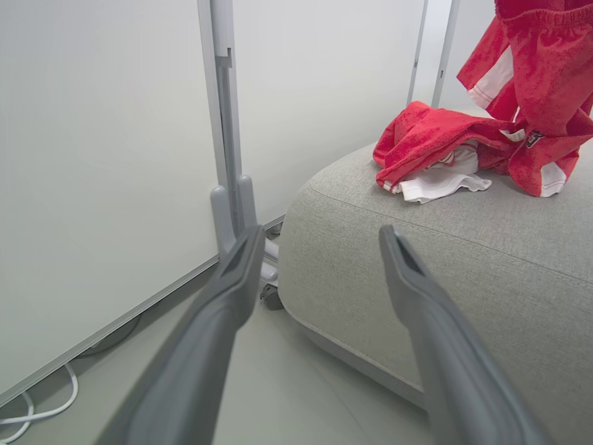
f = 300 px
If I'm looking through this camera, how far away is the red clothing near 553,75? 10.4 in.
Let me know the depth of pixel 416,426. 18.4 in.
Distance of the small dark tag near 534,139 from the lens? 12.7 in.
